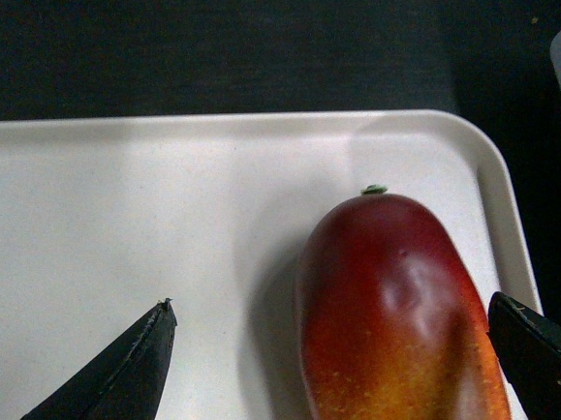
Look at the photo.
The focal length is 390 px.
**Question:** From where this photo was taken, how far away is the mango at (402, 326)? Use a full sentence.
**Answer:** From the viewpoint of this photo, the mango at (402, 326) is 10.1 centimeters away.

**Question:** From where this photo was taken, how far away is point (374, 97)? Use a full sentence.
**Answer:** From the viewpoint of this photo, point (374, 97) is 18.9 centimeters away.

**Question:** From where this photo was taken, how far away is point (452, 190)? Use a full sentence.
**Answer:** From the viewpoint of this photo, point (452, 190) is 17.2 centimeters away.

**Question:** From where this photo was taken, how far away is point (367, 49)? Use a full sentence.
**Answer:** From the viewpoint of this photo, point (367, 49) is 19.8 centimeters away.

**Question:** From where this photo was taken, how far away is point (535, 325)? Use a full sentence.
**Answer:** From the viewpoint of this photo, point (535, 325) is 8.0 centimeters away.

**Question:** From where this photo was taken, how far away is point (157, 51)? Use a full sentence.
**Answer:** From the viewpoint of this photo, point (157, 51) is 19.5 centimeters away.

